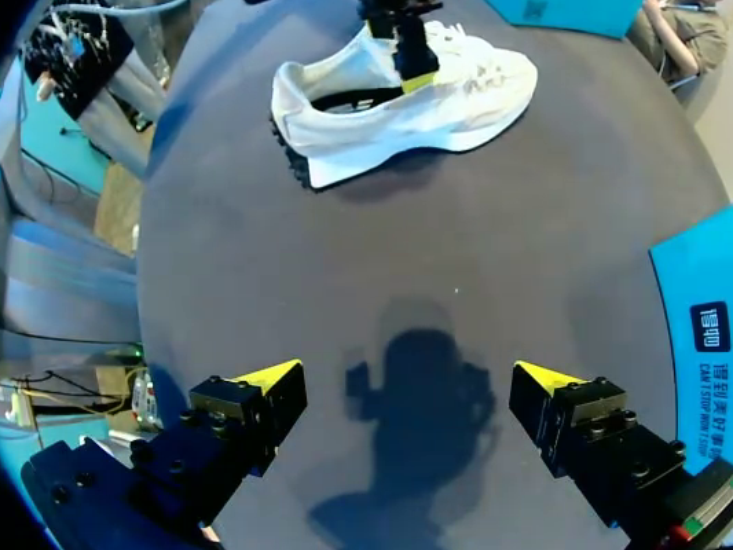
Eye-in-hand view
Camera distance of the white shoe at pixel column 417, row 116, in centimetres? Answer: About 21.7 cm.
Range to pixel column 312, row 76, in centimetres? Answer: About 21.9 cm.
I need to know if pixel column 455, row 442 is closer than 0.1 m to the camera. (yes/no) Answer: No.
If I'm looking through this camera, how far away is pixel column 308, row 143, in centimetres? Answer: About 22.7 cm.
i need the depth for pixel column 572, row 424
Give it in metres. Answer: About 0.060 m.
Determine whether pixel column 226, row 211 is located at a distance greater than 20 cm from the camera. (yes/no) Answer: Yes.
